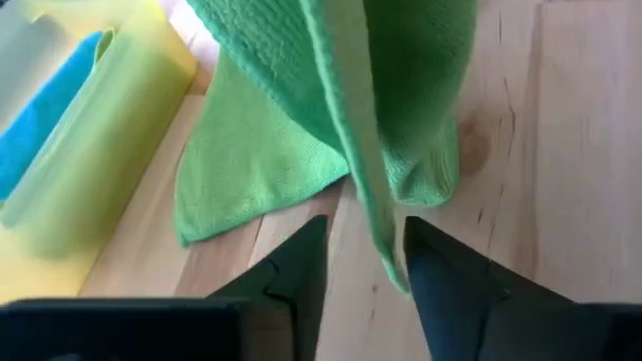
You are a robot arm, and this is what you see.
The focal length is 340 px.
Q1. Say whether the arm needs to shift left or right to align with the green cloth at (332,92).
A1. Left, I think.

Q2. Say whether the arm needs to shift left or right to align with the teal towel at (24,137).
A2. Left, I think.

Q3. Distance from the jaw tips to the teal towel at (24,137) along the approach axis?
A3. 13.3 centimetres along the approach axis.

